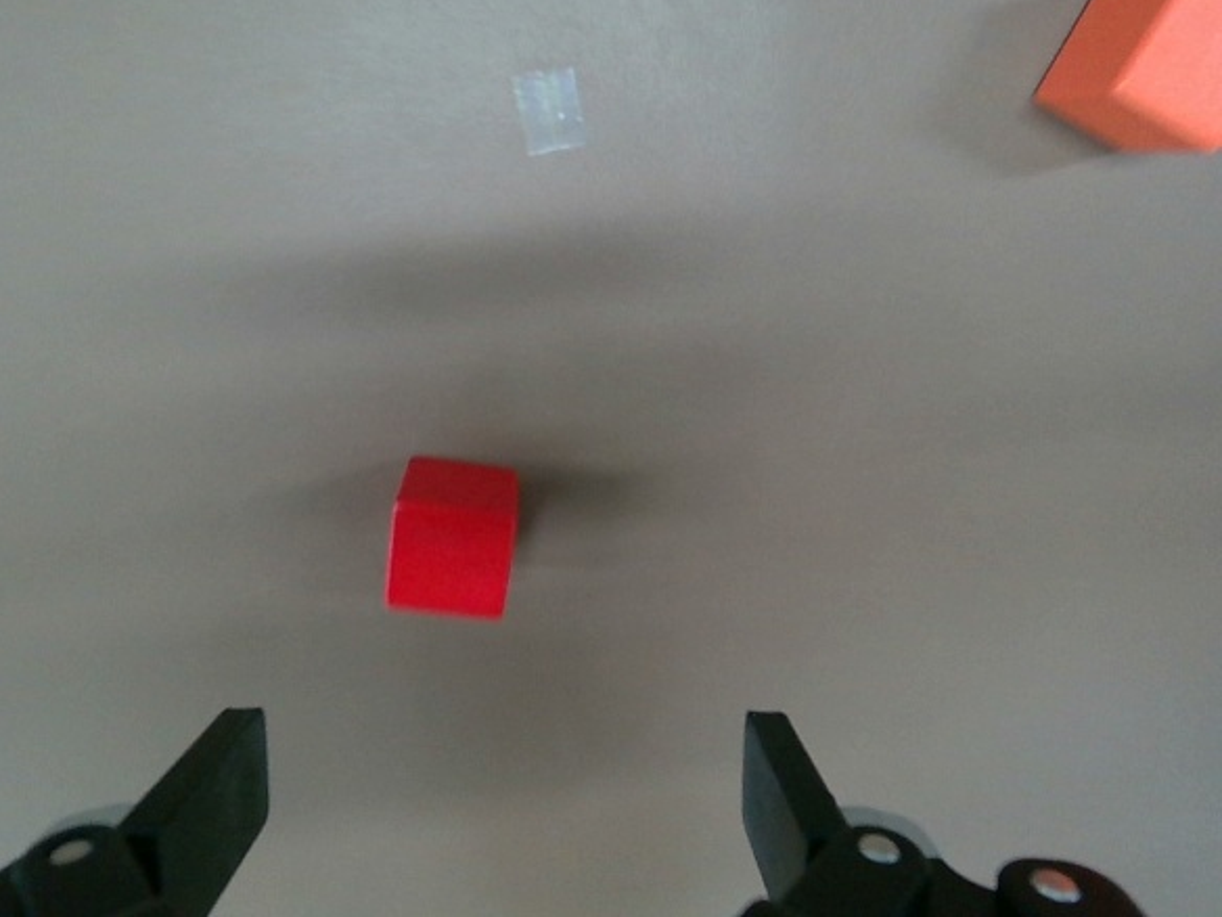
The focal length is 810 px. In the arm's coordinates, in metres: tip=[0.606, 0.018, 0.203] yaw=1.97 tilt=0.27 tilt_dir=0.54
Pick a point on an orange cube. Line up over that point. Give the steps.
Orange cube: at (1135, 74)
Where the gripper would land: (515, 402)
Error right in the picture ≈ 0.222 m
Error up in the picture ≈ 0.128 m
Picture right, in the arm's axes = (cos(yaw), sin(yaw)) = (cos(1.97), sin(1.97)) = (-0.389, 0.921)
Picture up, in the arm's axes = (-sin(yaw), cos(yaw)) = (-0.921, -0.389)
Move = error right × picture right + error up × picture up = 0.222 × (-0.389, 0.921) + 0.128 × (-0.921, -0.389) = (-0.204, 0.155) m
New position = tip + move = (0.606, 0.018) + (-0.204, 0.155) = (0.402, 0.173) m
Distance to move = √((-0.204)² + 0.155²) = 0.256 m
Lined up already (within 0.02 m)? 0.256 ≥ 0.02, so no
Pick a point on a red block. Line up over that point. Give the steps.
Red block: at (457, 509)
Where the gripper would land: (515, 402)
Error right in the picture ≈ -0.024 m
Error up in the picture ≈ -0.028 m
Picture right, in the arm's axes = (cos(yaw), sin(yaw)) = (cos(1.97), sin(1.97)) = (-0.389, 0.921)
Picture up, in the arm's axes = (-sin(yaw), cos(yaw)) = (-0.921, -0.389)
Move = error right × picture right + error up × picture up = -0.024 × (-0.389, 0.921) + (-0.028) × (-0.921, -0.389) = (0.035, -0.011) m
New position = tip + move = (0.606, 0.018) + (0.035, -0.011) = (0.641, 0.007) m
Distance to move = √(0.035² + (-0.011)²) = 0.037 m
Lined up already (within 0.02 m)? 0.037 ≥ 0.02, so no
